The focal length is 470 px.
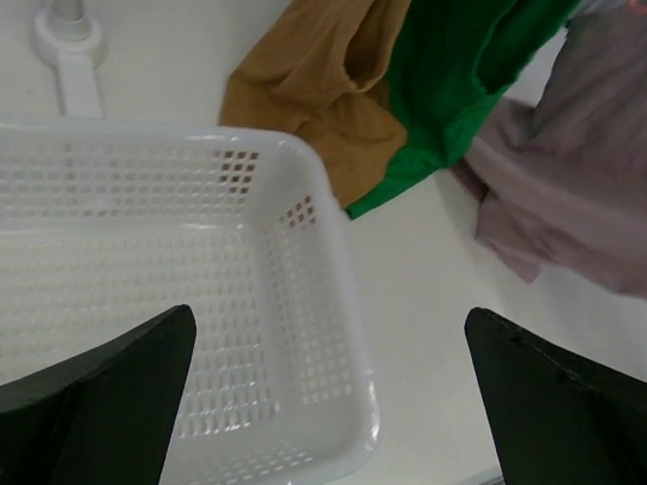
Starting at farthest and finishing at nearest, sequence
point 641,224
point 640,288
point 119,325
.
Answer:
point 640,288 > point 641,224 > point 119,325

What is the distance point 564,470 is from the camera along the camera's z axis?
84 mm

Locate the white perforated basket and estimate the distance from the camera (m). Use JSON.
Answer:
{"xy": [315, 180], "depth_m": 0.385}

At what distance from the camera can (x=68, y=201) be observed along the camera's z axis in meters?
0.37

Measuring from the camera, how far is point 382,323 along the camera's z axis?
477 mm

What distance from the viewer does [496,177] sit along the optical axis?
21.80 inches

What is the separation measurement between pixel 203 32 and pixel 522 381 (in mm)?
536

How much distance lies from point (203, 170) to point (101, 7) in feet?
0.83

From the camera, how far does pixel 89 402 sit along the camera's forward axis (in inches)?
3.37

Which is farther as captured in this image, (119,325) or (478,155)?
(478,155)

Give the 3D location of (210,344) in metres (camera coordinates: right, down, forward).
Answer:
(-0.097, 0.087, 0.401)

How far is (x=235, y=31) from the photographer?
0.55 metres

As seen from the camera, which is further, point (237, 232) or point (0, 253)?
point (237, 232)

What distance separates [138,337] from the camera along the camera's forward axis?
0.367 feet

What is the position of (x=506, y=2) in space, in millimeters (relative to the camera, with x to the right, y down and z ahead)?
(156, -204, 396)

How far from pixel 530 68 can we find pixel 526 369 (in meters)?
0.79

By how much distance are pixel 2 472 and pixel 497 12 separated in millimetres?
456

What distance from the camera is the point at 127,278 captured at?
1.304 feet
